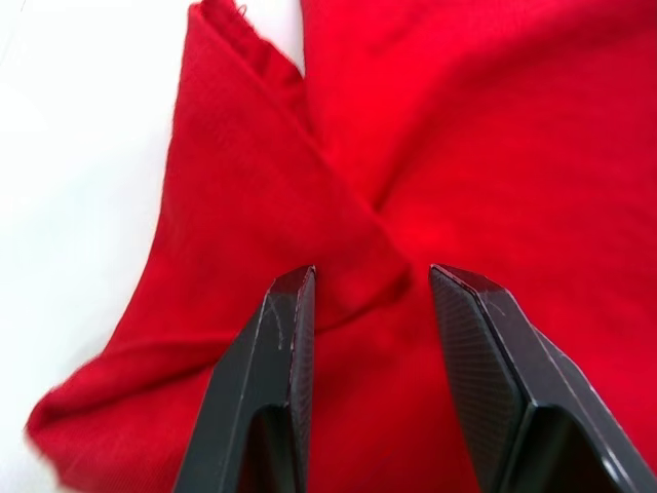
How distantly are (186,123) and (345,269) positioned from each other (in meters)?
0.05

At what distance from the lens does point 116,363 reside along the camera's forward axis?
0.293ft

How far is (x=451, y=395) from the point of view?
0.286 feet

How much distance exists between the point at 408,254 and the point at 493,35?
0.210 ft

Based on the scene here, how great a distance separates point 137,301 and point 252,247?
0.107 feet

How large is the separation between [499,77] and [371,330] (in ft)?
0.25

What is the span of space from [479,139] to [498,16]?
3.3 cm

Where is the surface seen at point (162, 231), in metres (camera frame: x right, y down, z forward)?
(-0.044, -0.004, 0.107)

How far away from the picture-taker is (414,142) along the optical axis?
0.10 metres

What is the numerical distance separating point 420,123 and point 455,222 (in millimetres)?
27

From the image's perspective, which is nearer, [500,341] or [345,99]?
[500,341]

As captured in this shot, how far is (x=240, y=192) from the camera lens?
9.9cm

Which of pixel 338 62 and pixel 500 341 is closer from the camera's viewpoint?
pixel 500 341

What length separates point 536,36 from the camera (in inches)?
4.22

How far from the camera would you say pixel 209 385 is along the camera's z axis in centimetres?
6.3

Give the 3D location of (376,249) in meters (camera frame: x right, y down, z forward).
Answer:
(0.011, 0.001, 0.096)

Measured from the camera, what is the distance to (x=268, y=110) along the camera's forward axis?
3.89 inches

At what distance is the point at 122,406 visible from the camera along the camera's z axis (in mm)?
87

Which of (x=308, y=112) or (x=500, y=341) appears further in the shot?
(x=308, y=112)

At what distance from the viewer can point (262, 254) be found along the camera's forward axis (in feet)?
0.32

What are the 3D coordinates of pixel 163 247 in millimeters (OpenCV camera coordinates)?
(-43, 1, 105)
